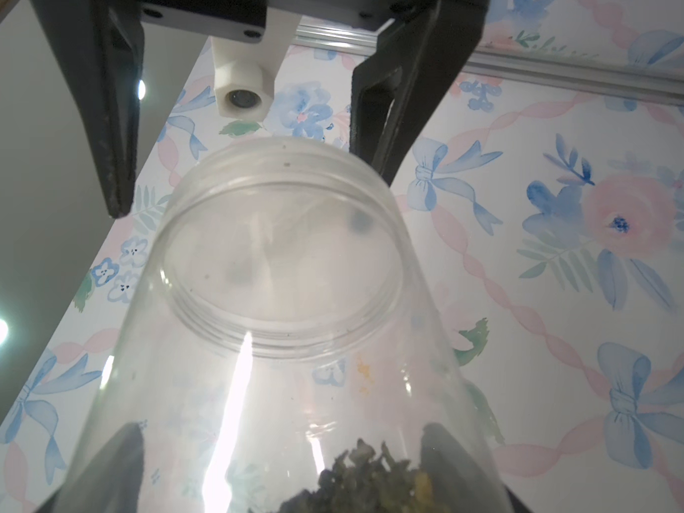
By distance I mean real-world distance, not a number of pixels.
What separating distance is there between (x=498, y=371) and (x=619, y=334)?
0.567 feet

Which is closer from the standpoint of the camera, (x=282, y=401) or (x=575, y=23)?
(x=282, y=401)

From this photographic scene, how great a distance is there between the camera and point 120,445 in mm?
57

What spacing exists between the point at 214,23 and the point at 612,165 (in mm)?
708

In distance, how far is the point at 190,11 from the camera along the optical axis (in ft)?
0.368

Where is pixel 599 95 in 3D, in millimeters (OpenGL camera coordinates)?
(461, 277, -678)

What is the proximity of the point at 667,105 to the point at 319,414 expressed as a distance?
862 millimetres

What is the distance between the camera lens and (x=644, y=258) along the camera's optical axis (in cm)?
57.0

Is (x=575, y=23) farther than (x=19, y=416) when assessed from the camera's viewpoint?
Yes

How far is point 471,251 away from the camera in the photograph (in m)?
0.575

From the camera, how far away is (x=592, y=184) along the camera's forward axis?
0.616m

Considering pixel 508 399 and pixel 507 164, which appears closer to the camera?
pixel 508 399

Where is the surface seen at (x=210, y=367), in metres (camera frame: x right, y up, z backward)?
(-0.030, -0.024, -0.073)

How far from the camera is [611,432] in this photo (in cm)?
49.2

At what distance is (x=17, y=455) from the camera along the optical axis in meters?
0.454

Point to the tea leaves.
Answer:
(364, 494)

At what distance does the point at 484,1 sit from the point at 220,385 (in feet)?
0.404

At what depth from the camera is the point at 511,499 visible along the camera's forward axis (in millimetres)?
74
